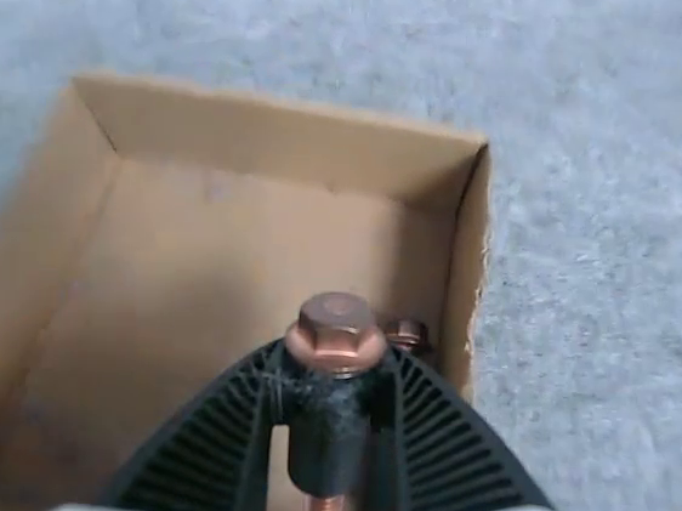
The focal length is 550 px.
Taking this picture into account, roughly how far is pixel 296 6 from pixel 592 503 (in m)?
0.261

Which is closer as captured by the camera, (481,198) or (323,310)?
(323,310)

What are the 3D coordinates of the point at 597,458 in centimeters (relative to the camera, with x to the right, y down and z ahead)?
(9.1, 7.2, 19.1)

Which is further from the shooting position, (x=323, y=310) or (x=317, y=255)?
(x=317, y=255)

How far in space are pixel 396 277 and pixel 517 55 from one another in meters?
0.135

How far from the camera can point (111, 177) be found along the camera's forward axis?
0.235m

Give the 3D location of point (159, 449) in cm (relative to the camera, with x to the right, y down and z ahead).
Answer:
(-2.9, 3.1, 8.9)

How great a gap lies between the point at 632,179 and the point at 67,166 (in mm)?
231

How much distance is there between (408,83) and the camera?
0.263m

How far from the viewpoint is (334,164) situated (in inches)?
8.62

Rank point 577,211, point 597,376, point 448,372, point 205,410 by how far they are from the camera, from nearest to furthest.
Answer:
point 205,410 < point 448,372 < point 597,376 < point 577,211

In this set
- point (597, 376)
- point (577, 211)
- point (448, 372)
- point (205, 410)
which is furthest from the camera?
point (577, 211)

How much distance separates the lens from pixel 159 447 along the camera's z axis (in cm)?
9.0

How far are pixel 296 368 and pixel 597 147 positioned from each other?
0.643ft

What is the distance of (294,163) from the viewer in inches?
8.85

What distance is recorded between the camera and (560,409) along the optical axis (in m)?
0.198

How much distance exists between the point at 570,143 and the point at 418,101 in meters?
0.073

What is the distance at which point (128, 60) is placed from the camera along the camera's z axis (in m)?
0.274

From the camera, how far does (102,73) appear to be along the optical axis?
0.663 feet

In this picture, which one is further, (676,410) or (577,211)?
(577,211)

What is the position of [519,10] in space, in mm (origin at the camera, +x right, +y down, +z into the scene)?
(93, -127, 281)

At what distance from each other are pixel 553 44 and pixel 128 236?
0.727 ft

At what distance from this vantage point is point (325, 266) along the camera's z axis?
0.223 meters
